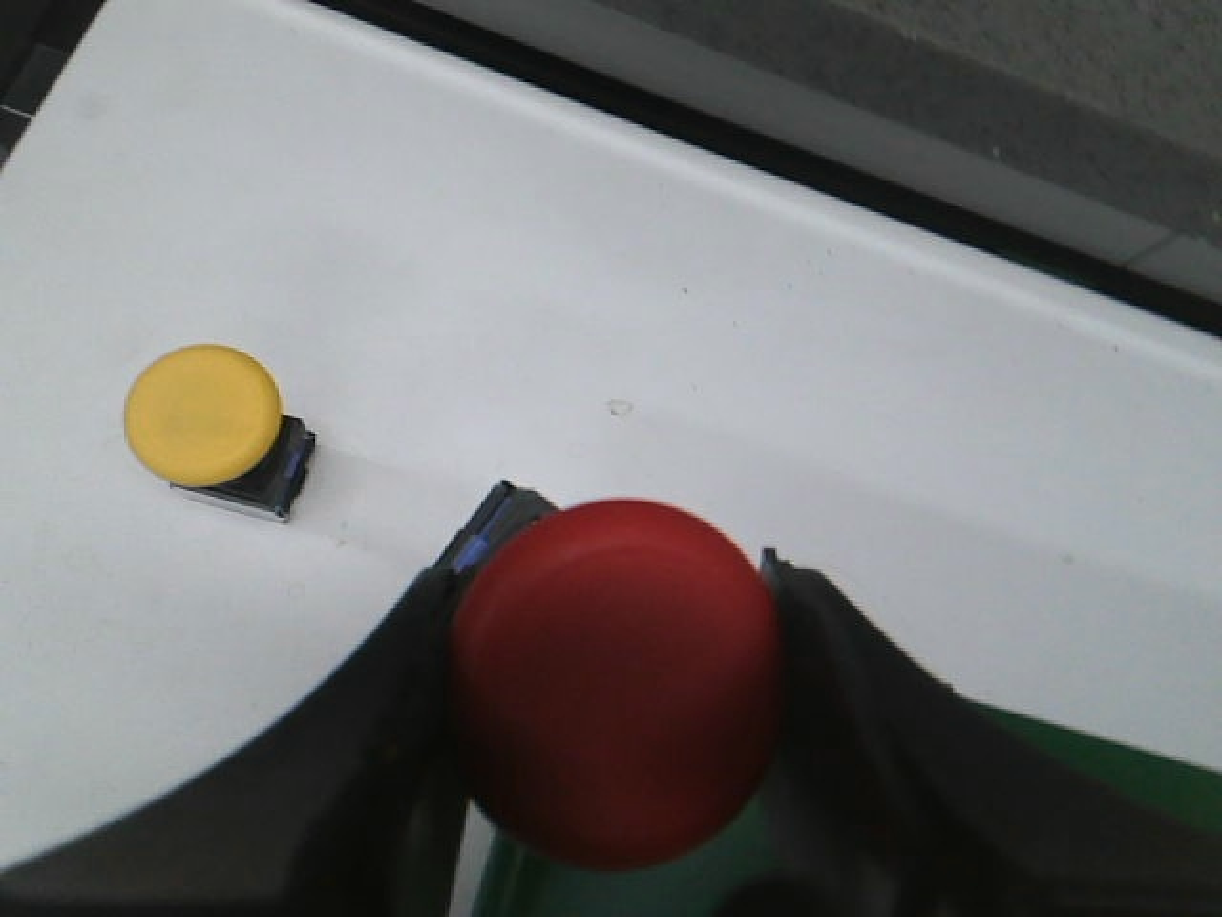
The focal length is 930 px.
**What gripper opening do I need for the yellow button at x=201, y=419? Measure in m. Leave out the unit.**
0.037

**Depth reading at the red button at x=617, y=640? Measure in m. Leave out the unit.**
0.102

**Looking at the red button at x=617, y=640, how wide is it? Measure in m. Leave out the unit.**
0.036

